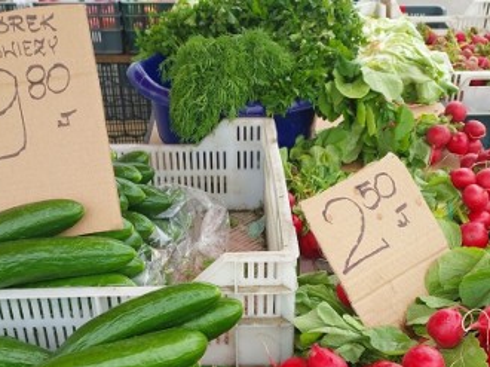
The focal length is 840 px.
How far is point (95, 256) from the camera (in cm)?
76.0
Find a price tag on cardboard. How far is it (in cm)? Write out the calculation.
Location: (377, 238)
Opposite edges: (363, 168), (395, 324)
Apparent size = √((395 − 363)² + (324 − 168)²) = 159 px
Real size ≈ 15.1 cm
Depth = focal length × real size / apparent size = 840 × 15.1 / 159 = 79.8 cm
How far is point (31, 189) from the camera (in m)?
0.81
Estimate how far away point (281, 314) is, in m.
0.78
